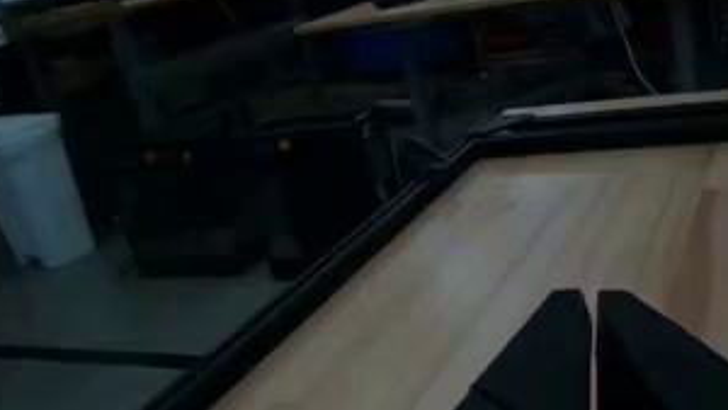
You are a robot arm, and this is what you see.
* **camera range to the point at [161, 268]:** 324.6cm
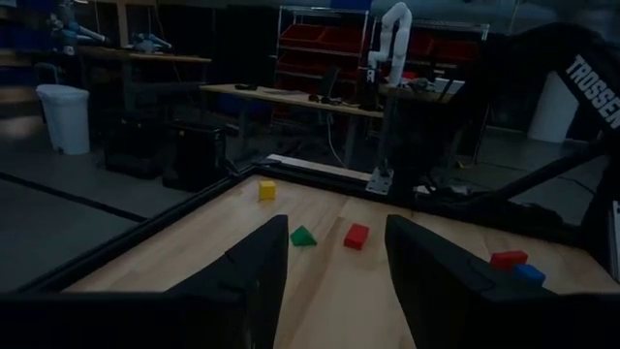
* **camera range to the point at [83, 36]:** 326.5cm
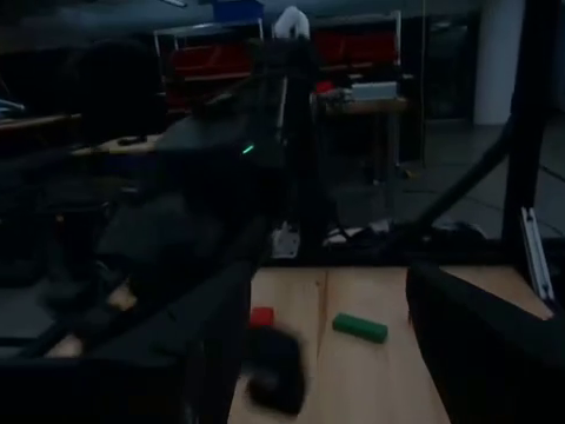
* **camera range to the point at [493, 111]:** 495.1cm
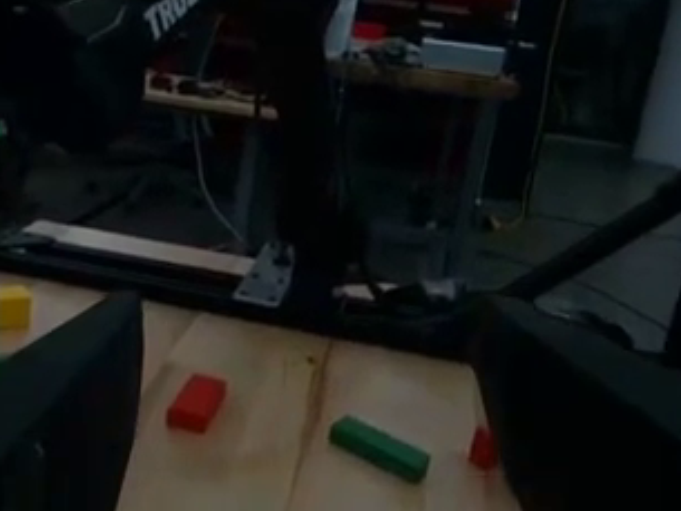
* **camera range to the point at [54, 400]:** 7.0cm
